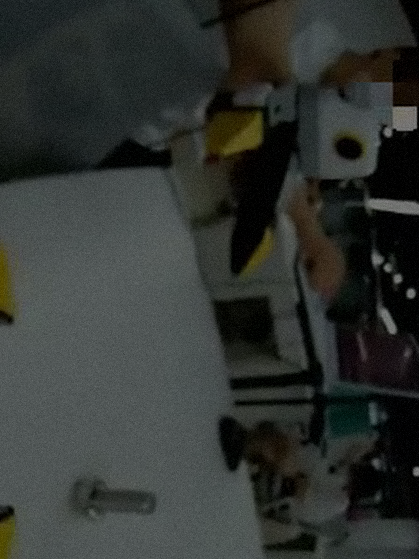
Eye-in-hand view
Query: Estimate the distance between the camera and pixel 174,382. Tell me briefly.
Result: 50.1 cm or so.
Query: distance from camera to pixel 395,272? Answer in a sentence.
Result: It's about 415.6 cm away.
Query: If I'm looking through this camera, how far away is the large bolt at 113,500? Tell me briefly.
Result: Approximately 26.0 cm.
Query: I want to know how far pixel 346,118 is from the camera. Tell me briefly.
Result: Somewhere near 28.7 cm.
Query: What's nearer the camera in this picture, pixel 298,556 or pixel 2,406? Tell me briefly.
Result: Pixel 2,406, by the look of it.
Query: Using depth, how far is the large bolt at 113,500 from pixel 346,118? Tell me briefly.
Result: Looks like 34.9 cm.
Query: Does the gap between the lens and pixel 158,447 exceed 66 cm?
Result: Nope.
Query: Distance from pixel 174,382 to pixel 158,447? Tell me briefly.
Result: About 9.9 cm apart.
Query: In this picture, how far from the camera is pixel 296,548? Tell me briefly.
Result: Around 217.5 cm.
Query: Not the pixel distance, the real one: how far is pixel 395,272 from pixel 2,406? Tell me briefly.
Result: About 451.4 cm.
